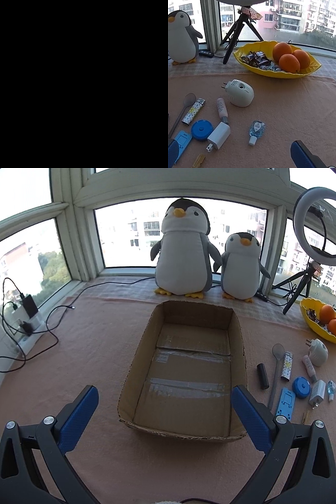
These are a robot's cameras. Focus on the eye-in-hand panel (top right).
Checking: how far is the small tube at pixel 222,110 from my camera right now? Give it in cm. The depth is 29.4 centimetres.
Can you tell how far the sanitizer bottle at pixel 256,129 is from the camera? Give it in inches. The depth is 10.4 inches.
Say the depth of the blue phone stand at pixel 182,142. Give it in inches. It's roughly 9.3 inches from the lens.
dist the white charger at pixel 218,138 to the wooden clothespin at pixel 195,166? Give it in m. Roughly 0.073 metres in a straight line.
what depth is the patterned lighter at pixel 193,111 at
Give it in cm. Estimated at 29.5 centimetres.
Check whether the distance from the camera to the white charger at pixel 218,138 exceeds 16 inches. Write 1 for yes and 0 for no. 0
